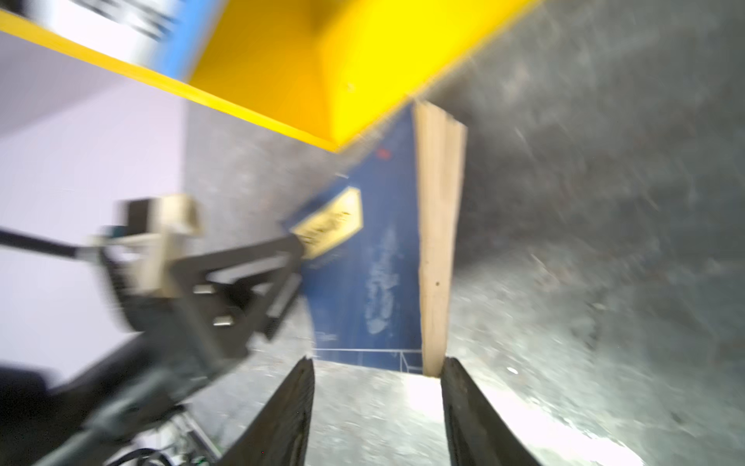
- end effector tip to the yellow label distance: 16.3 centimeters.
